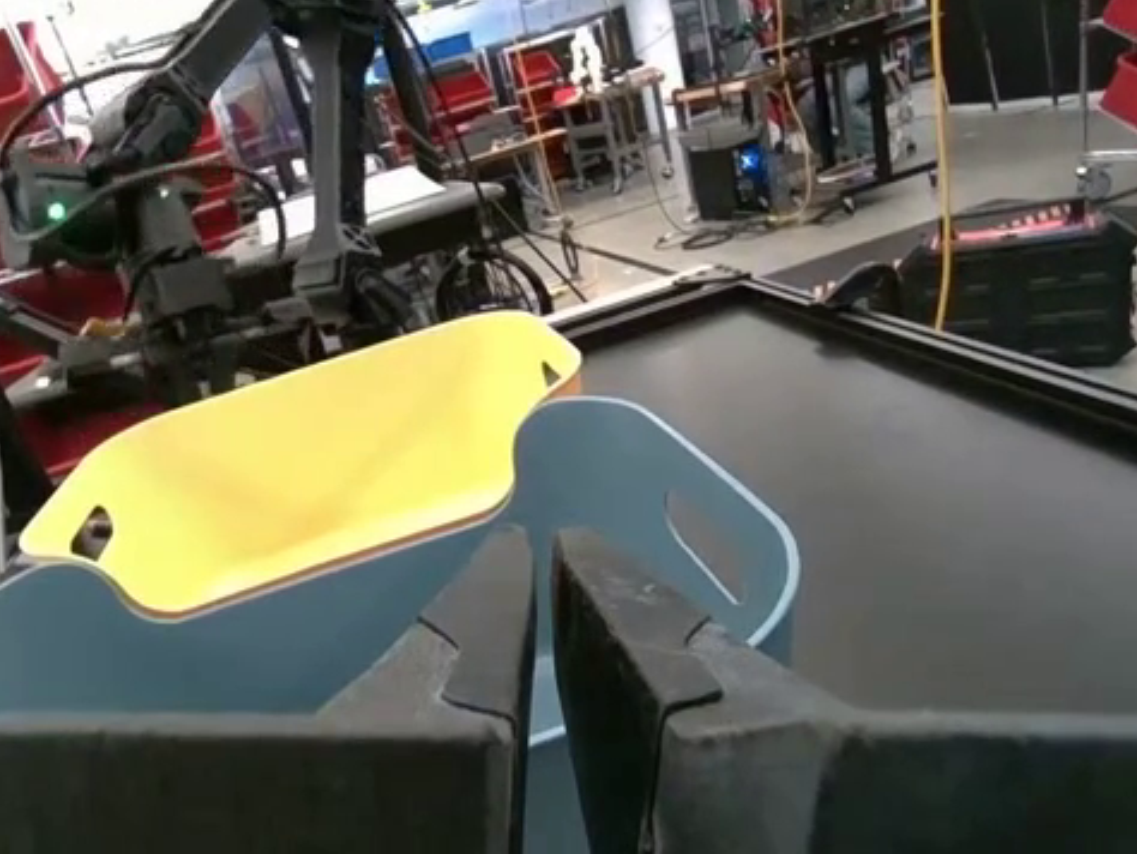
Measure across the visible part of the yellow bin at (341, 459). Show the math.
Physical size: about 25.8 cm
Edges: (37, 557), (576, 383)
Size in pixels = sqrt((576 - 37)^2 + (557 - 383)^2) = 566 px
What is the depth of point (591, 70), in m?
4.376
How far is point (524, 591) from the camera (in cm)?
8.2
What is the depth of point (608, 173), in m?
4.811
